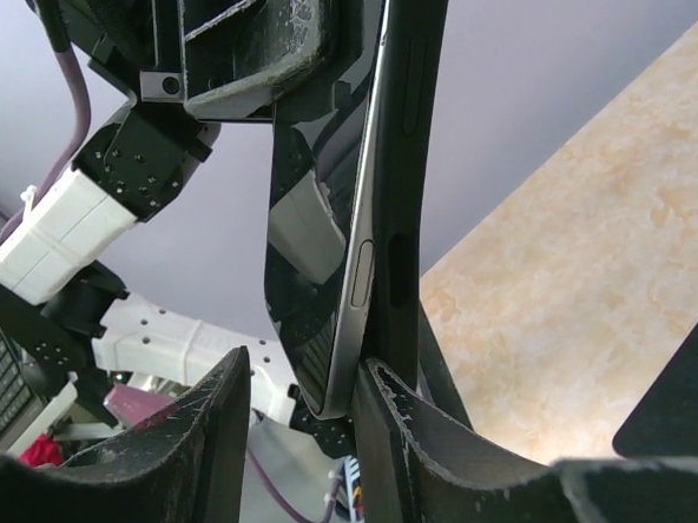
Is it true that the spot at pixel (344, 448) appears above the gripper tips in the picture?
No.

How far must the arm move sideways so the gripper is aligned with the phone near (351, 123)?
1.1 cm right.

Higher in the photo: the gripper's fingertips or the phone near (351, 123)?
The phone near (351, 123).

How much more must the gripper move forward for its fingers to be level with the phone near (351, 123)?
About 1.5 cm.

